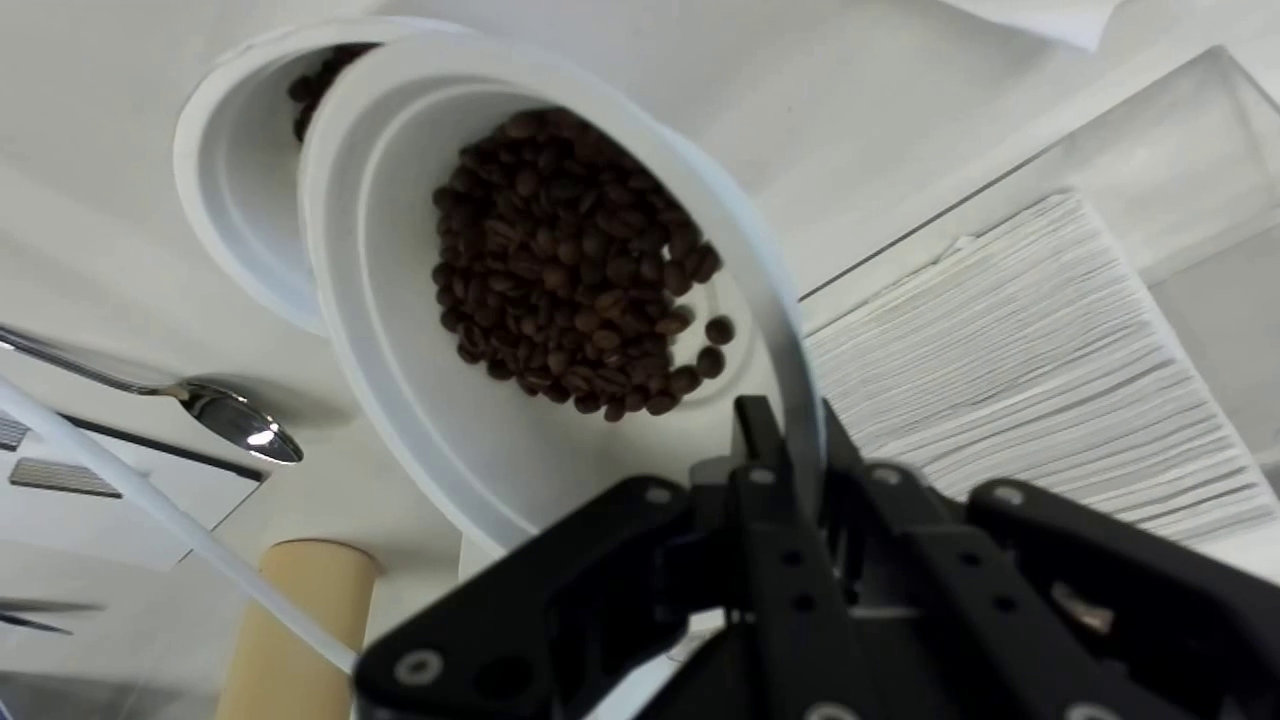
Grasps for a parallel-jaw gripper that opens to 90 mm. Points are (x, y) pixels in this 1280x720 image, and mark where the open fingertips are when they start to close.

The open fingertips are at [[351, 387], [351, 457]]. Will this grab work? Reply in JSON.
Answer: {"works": false, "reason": "misses"}

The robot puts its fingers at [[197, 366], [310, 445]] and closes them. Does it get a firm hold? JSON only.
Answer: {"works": true}

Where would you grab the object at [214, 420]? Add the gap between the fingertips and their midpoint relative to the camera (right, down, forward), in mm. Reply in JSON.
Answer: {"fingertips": [[198, 429], [255, 373]], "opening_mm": 78, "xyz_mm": [-239, 22, 418]}

